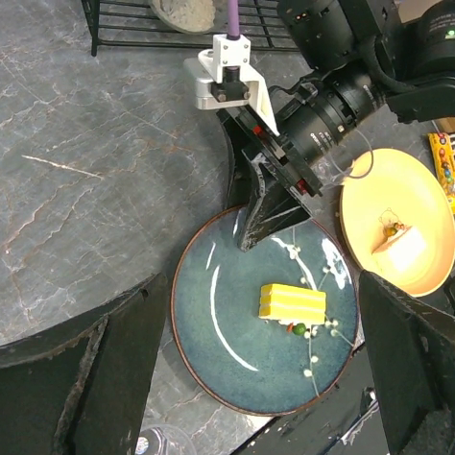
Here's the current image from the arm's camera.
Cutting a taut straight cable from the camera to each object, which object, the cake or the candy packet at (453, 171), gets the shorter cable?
The cake
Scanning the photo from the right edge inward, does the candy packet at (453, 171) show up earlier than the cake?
Yes
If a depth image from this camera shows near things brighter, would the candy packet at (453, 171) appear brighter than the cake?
No
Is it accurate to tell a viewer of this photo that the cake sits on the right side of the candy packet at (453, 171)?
No
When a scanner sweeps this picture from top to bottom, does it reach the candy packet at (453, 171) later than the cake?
No
